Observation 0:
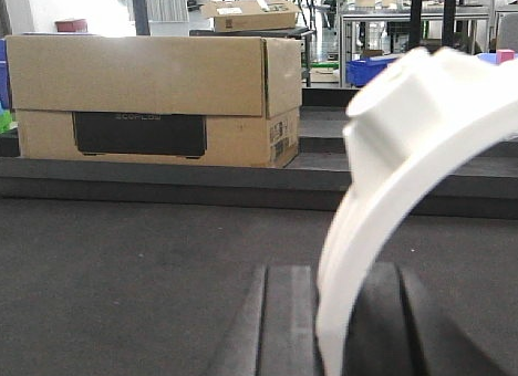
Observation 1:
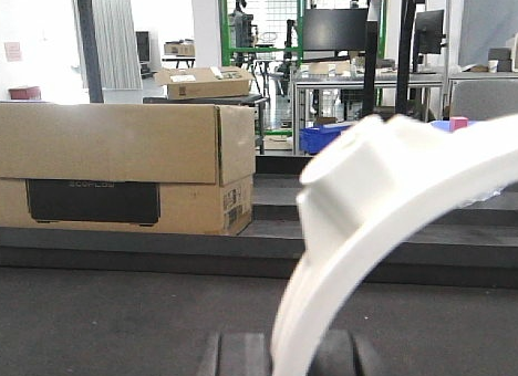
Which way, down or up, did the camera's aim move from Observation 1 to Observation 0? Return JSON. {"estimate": "down"}
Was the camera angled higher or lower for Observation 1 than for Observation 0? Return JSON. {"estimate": "higher"}
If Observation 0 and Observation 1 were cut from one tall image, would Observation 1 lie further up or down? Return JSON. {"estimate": "up"}
